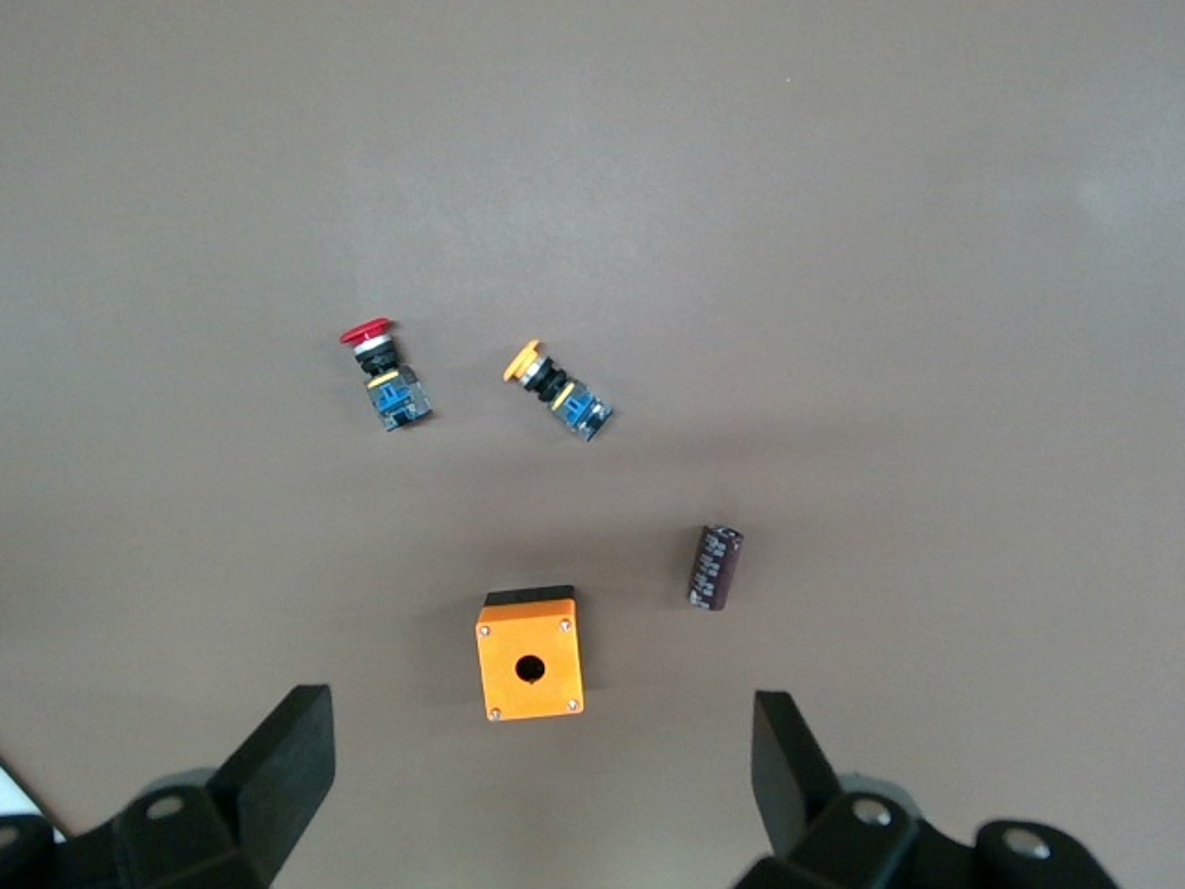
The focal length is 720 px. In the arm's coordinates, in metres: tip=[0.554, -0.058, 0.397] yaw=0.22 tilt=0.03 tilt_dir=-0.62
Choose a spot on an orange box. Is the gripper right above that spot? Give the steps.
Orange box: pixel (528, 649)
Where the gripper would land: (568, 455)
Offset right in the image ≈ -0.032 m
Offset up in the image ≈ -0.133 m
Image right, in the arm's axes = (cos(yaw), sin(yaw)) = (cos(0.22), sin(0.22)) = (0.976, 0.218)
Image up, in the arm's axes = (-sin(yaw), cos(yaw)) = (-0.218, 0.976)
Move = offset right * image right + offset up * image up = -0.032 * (0.976, 0.218) + (-0.133) * (-0.218, 0.976) = (-0.002, -0.137) m
Goal = tip + move = (0.554, -0.058) + (-0.002, -0.137) = (0.552, -0.195) m
Distance to move = sqrt((-0.002)^2 + (-0.137)^2) = 0.137 m
Lined up (within 0.02 m)? 0.137 >= 0.02, so no
